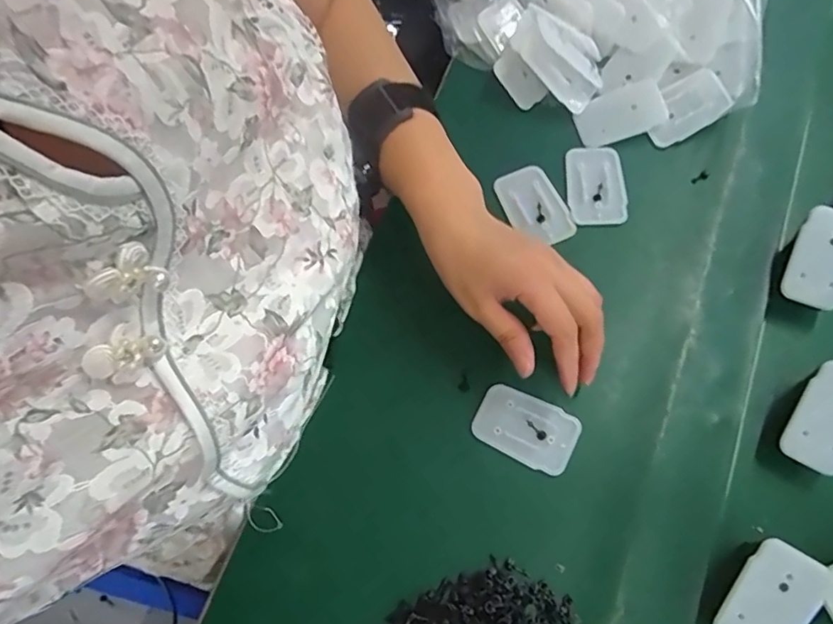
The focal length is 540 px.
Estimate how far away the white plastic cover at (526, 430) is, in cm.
37.8
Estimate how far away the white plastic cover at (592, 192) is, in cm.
43.9
